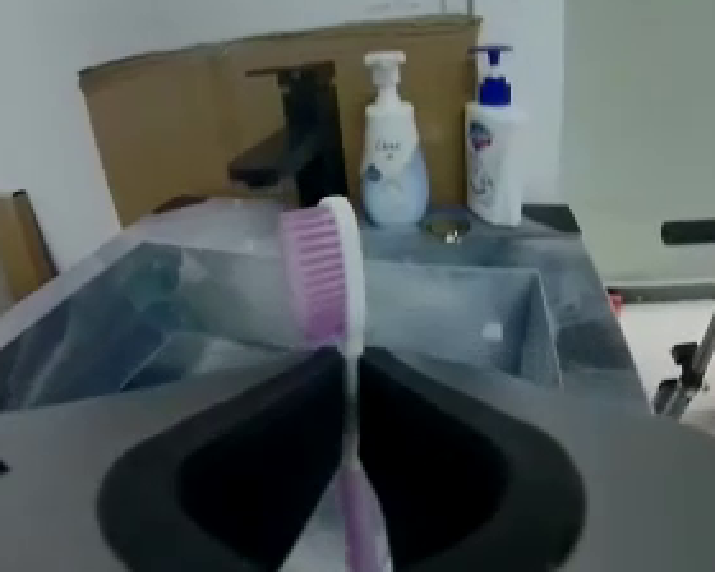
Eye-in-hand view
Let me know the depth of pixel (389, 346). approx. 39.7 cm
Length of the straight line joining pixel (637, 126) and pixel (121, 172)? approx. 79.4 cm
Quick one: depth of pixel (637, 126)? approx. 42.8 cm
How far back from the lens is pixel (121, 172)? approx. 56.0 cm
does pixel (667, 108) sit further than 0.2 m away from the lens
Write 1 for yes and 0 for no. 1
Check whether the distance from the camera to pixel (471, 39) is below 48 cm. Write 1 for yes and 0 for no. 1
